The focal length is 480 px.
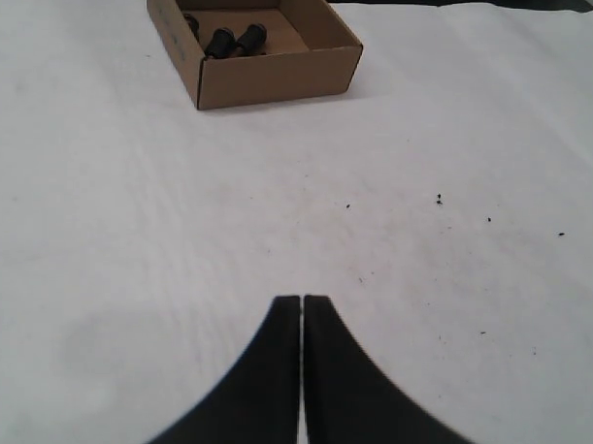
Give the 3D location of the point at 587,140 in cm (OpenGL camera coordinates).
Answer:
(29.8, 8.4, -49.2)

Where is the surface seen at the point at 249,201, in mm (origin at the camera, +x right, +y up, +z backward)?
(-33, 15, -340)

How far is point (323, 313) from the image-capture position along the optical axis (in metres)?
0.10

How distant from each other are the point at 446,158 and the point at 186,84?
0.760 ft

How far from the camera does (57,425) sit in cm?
23.7

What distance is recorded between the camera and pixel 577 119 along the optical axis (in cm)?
51.2

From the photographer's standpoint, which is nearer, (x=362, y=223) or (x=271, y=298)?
(x=271, y=298)

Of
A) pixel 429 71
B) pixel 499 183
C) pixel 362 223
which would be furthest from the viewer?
pixel 429 71

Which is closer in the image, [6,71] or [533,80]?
[6,71]

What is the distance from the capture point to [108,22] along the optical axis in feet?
1.40

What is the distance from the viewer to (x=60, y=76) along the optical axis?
0.37 m

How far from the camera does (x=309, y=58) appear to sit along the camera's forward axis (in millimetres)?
392

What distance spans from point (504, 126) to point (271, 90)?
0.24 metres

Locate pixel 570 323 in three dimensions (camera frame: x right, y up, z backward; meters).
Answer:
(0.190, -0.070, -0.339)

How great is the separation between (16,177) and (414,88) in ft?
1.18

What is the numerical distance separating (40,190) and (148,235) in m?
0.07

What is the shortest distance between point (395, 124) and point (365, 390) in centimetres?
38.3

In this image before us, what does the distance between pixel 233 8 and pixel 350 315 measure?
34.9 cm

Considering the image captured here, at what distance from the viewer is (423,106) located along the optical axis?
0.46m

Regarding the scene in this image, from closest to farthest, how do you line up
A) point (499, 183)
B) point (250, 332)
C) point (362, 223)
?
1. point (250, 332)
2. point (362, 223)
3. point (499, 183)

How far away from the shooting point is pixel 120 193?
1.041 ft

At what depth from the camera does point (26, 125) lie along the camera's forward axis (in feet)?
1.09

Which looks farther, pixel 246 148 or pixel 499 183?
pixel 499 183
